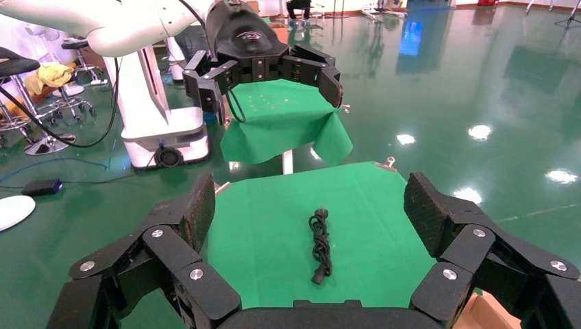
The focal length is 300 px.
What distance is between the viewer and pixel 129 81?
0.694 metres

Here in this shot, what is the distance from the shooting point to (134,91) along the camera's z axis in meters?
0.705
